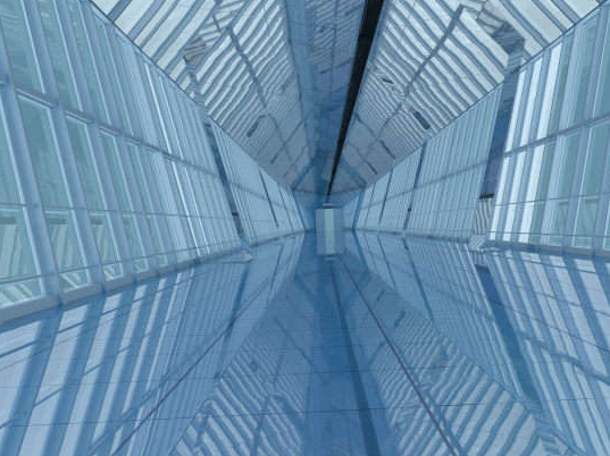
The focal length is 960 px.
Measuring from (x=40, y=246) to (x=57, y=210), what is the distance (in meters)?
15.3

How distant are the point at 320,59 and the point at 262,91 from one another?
265 inches

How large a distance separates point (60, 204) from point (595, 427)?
23.0m

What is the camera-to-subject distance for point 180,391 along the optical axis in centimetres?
449

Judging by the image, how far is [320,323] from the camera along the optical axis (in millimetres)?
7134

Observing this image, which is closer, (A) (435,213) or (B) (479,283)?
(B) (479,283)

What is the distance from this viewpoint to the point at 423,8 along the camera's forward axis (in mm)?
14396

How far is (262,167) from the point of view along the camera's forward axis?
59.0 meters

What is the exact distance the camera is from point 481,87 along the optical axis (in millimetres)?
29084

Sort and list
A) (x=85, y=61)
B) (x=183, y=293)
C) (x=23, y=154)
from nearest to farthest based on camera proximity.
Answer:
(x=23, y=154) < (x=183, y=293) < (x=85, y=61)

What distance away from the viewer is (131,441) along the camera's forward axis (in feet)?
11.5

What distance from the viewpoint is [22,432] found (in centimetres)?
377

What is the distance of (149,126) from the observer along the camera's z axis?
2031 centimetres

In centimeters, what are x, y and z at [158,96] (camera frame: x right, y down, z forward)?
(-312, -268, 2080)

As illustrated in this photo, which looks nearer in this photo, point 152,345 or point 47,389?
point 47,389

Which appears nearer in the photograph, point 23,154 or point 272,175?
point 23,154

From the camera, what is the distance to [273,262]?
19529 mm

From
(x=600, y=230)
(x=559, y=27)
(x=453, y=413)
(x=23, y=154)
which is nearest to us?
(x=453, y=413)

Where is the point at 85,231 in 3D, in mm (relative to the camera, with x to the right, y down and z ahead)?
(-2626, 12, 12309)

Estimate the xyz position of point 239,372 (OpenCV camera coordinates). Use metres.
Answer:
(-0.30, 0.63, 4.97)

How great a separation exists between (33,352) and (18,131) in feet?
15.1

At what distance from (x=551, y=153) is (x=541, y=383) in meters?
33.7

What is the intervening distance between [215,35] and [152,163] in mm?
14708
